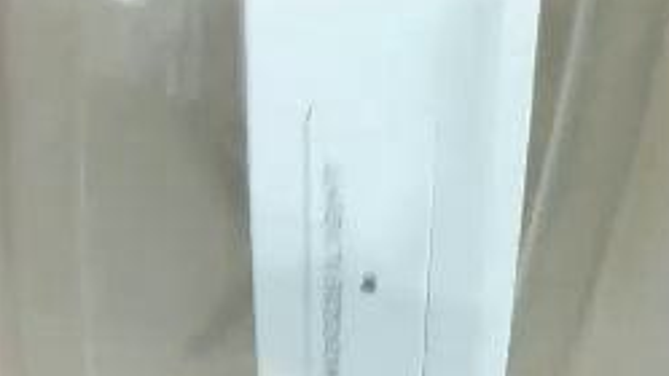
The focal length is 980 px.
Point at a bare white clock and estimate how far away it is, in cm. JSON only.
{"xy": [388, 194], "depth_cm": 16.7}
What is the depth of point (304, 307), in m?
0.177
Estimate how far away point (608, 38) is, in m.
0.228
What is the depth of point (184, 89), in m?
0.233
